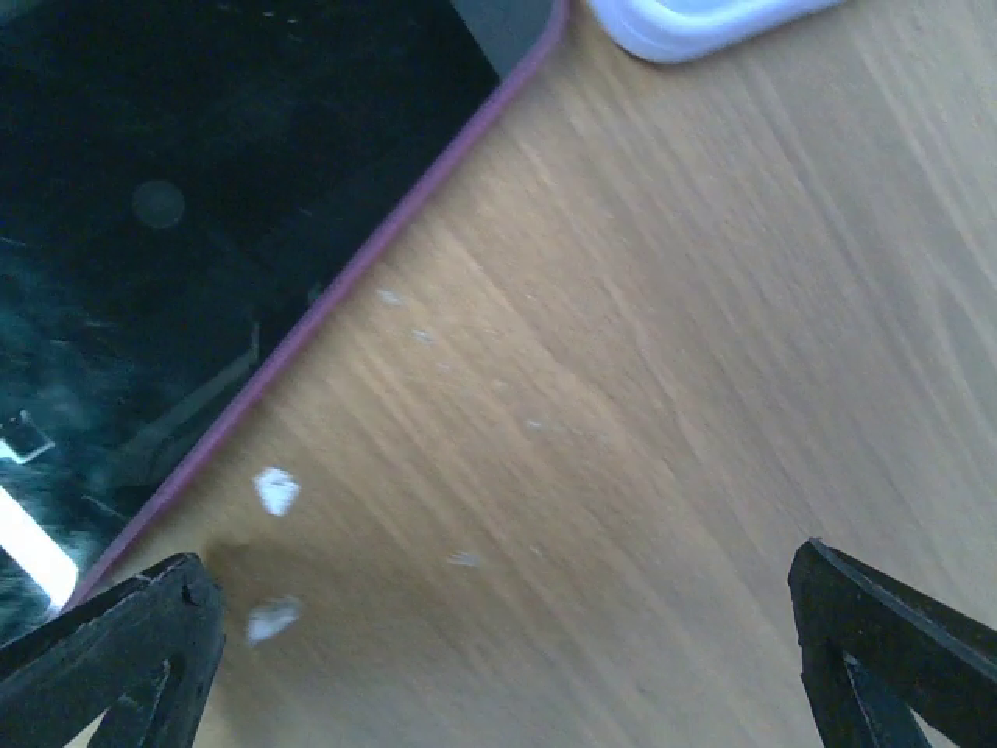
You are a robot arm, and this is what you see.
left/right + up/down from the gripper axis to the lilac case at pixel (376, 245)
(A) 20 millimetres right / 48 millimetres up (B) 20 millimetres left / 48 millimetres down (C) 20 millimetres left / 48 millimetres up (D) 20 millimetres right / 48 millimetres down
(C) 20 millimetres left / 48 millimetres up
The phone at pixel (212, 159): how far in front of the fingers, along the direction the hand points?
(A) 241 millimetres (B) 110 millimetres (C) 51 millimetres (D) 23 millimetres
(D) 23 millimetres
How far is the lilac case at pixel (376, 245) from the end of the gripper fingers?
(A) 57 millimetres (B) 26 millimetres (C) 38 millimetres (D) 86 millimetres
(A) 57 millimetres
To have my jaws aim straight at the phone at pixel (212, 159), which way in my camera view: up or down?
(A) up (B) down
(A) up
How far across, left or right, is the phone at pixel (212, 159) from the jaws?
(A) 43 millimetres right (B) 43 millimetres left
(B) 43 millimetres left
